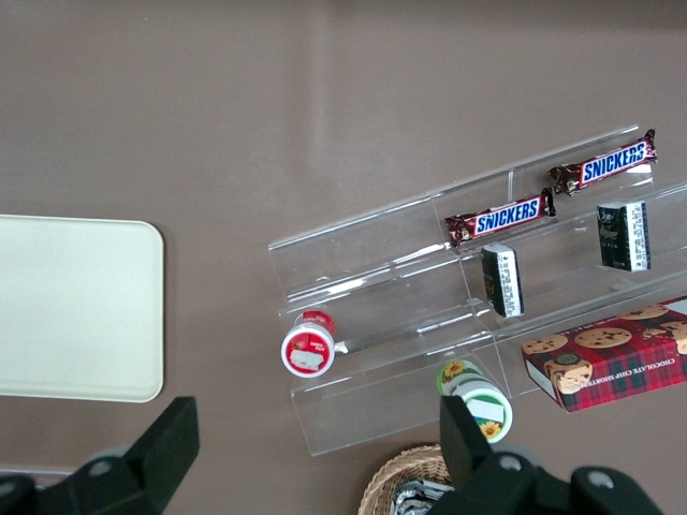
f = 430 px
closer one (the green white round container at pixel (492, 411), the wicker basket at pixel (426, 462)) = green white round container
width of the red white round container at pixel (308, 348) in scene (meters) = 0.05
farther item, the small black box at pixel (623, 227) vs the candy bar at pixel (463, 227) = candy bar
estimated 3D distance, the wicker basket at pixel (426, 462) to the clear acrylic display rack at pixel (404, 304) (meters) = 0.23
